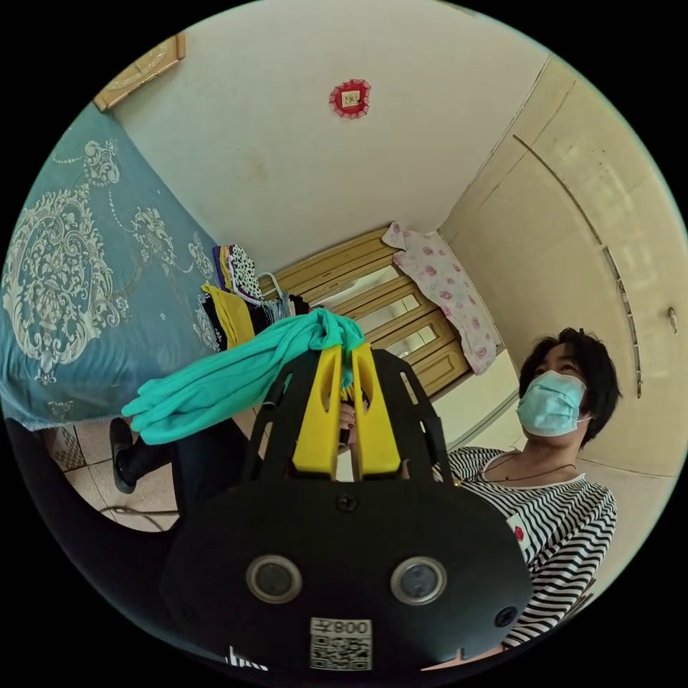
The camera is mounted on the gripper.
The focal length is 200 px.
Question: please estimate depth for the spot at pixel (488, 274)
Measure in meters. Round it. Reply in plain English.
Answer: The depth at the spot at pixel (488, 274) is 2.3 metres.

Question: please estimate depth for the spot at pixel (474, 367)
Measure in meters. Round it. Reply in plain English.
Answer: The depth at the spot at pixel (474, 367) is 1.8 metres.

Question: please estimate depth for the spot at pixel (346, 296)
Measure in meters. Round it. Reply in plain English.
Answer: The depth at the spot at pixel (346, 296) is 2.0 metres.

Question: please estimate depth for the spot at pixel (502, 212)
Measure in meters. Round it. Reply in plain English.
Answer: The depth at the spot at pixel (502, 212) is 1.6 metres.

Question: please estimate depth for the spot at pixel (375, 322)
Measure in meters. Round it. Reply in plain English.
Answer: The depth at the spot at pixel (375, 322) is 2.0 metres.

Question: please estimate depth for the spot at pixel (395, 305)
Measure in meters. Round it. Reply in plain English.
Answer: The depth at the spot at pixel (395, 305) is 2.0 metres.

Question: does the spot at pixel (342, 195) sit further than 0.6 metres away from the lens
True or false?
Answer: true

Question: Using depth, how far is the spot at pixel (395, 305) from the spot at pixel (474, 367)? Measure in meters. Round it. Reply in plain English.
Answer: The straight-line distance between the spot at pixel (395, 305) and the spot at pixel (474, 367) is 1.0 metres.

